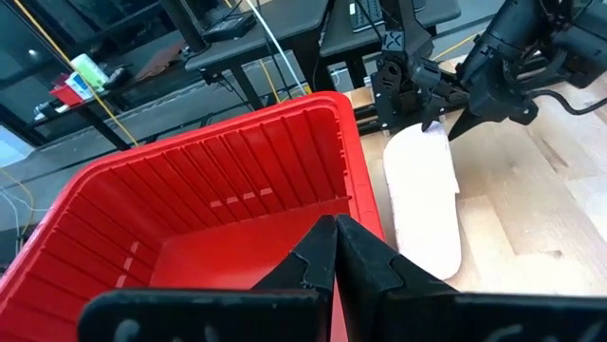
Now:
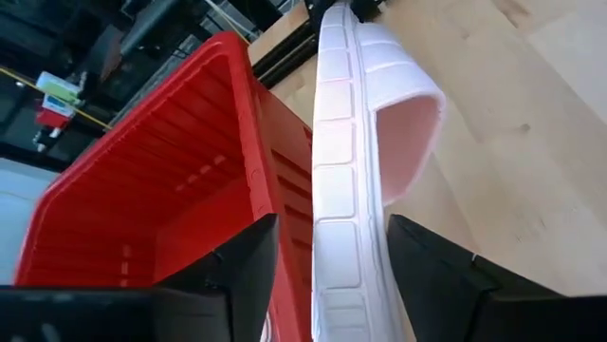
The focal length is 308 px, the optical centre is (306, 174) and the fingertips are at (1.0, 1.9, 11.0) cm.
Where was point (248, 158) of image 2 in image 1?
[360, 200]
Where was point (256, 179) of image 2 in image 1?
[369, 218]
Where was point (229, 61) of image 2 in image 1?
[339, 117]
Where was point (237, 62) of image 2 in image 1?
[349, 120]
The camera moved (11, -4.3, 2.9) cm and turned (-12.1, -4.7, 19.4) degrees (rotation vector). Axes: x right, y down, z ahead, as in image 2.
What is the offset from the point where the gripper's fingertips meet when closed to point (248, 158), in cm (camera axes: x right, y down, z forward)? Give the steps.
Same point in image 1: (360, 200)
Lens distortion: small
Without the rotation = (360, 200) rotated by (12.1, 4.7, -19.4) degrees = (381, 111)
Shift in x = 381 − 248 = 133 px
Pixels from centre = 381 − 306 = 75 px
Depth = (focal length × move right − pixels from centre × move ahead) / shift = (308 × 11 − 75 × 2.9) / 133 = (3388 − 217.5) / 133 = 3170.5 / 133 = 23.8 cm
Right of the camera = (x − centre x) × depth / focal length = (248 − 306) × 23.8 / 308 = -4.5 cm
Down from the camera = (y − centre y) × depth / focal length = (158 − 174) × 23.8 / 308 = -1.2 cm
Offset = (right, down, depth) − fingertips = (-4.5, -1.2, 23.8) − (1.0, 1.9, 11.0) = (-5.5, -3.1, 12.8) cm
Between the fingers? no
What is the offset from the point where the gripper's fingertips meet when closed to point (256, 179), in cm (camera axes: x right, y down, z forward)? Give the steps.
Same point in image 1: (369, 218)
Lens distortion: small
Without the rotation = (369, 218) rotated by (12.1, 4.7, -19.4) degrees = (396, 126)
Shift in x = 396 − 256 = 140 px
Pixels from centre = 396 − 306 = 90 px
Depth = (focal length × move right − pixels from centre × move ahead) / shift = (308 × 11 − 90 × 2.9) / 140 = (3388 − 261) / 140 = 3127 / 140 = 22.3 cm
Right of the camera = (x − centre x) × depth / focal length = (256 − 306) × 22.3 / 308 = -3.6 cm
Down from the camera = (y − centre y) × depth / focal length = (179 − 174) × 22.3 / 308 = 0.4 cm
Offset = (right, down, depth) − fingertips = (-3.6, 0.4, 22.3) − (1.0, 1.9, 11.0) = (-4.6, -1.5, 11.3) cm
Between the fingers? no
